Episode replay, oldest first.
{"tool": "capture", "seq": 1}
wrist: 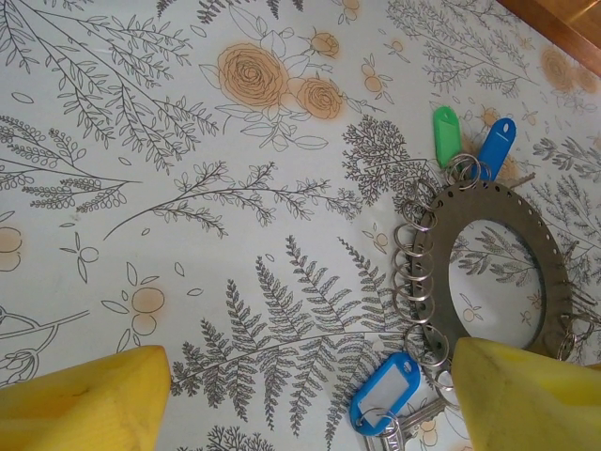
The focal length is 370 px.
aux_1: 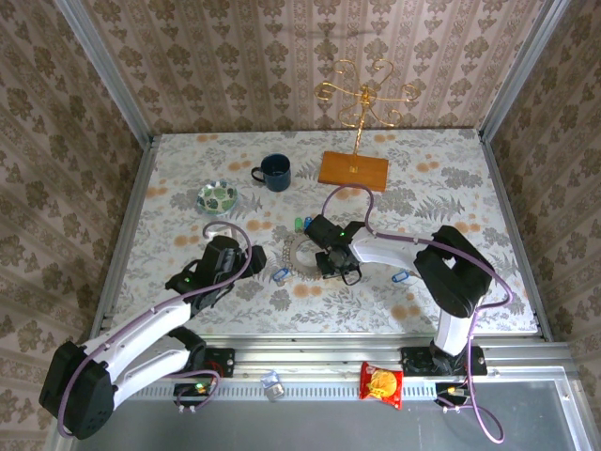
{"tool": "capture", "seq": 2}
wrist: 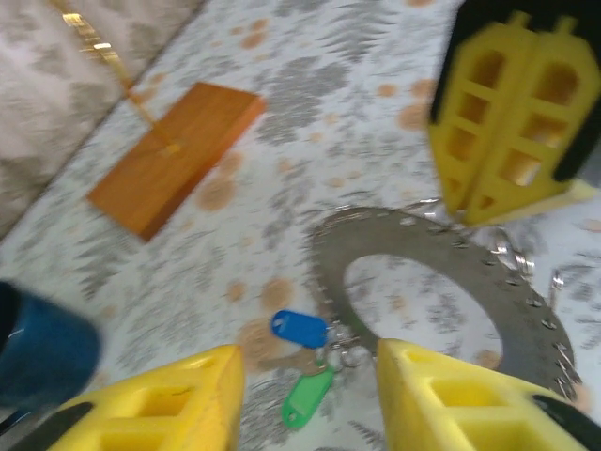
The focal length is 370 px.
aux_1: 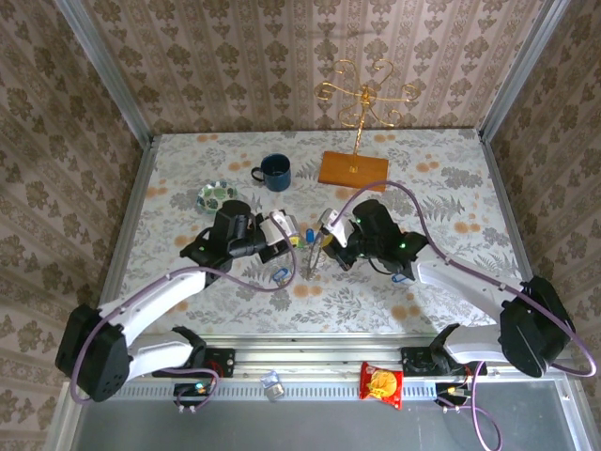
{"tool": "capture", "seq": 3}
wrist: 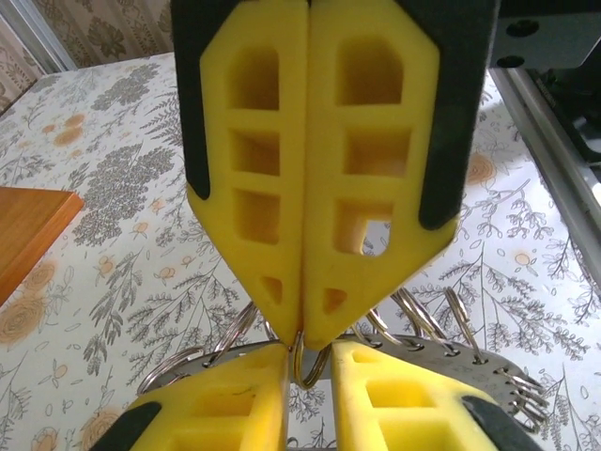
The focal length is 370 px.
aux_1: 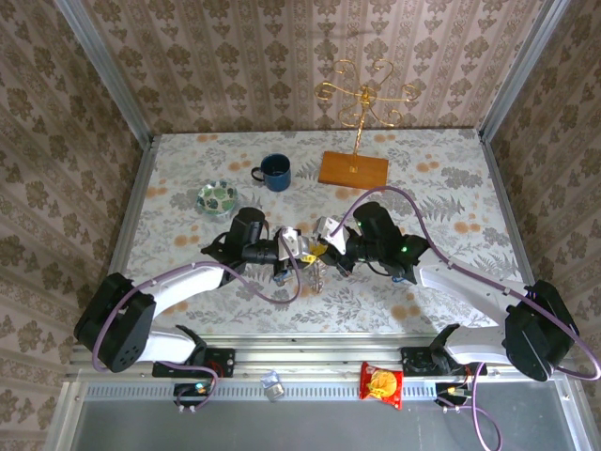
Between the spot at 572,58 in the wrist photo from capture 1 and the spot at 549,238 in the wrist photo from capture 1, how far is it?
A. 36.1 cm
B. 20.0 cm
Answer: B. 20.0 cm
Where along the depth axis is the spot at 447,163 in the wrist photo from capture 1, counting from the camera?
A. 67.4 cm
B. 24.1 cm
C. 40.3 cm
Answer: B. 24.1 cm
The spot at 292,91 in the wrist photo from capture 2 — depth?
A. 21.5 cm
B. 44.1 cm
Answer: B. 44.1 cm
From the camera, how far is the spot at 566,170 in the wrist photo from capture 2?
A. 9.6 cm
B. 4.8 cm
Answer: A. 9.6 cm
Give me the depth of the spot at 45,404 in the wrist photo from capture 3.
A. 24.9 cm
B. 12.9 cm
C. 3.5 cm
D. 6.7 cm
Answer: A. 24.9 cm
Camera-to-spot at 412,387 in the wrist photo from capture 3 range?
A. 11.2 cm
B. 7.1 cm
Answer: B. 7.1 cm
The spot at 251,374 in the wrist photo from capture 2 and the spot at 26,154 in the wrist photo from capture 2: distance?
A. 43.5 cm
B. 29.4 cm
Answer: A. 43.5 cm
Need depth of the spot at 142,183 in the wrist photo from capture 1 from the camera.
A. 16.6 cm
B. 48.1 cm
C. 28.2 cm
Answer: A. 16.6 cm
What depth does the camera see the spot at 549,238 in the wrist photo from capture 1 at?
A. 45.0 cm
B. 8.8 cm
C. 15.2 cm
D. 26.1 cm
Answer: D. 26.1 cm
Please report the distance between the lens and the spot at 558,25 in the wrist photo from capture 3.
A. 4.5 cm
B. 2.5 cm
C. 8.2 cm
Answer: C. 8.2 cm
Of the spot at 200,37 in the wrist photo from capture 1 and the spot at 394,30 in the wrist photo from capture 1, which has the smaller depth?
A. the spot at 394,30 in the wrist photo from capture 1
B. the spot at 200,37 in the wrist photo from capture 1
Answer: B. the spot at 200,37 in the wrist photo from capture 1
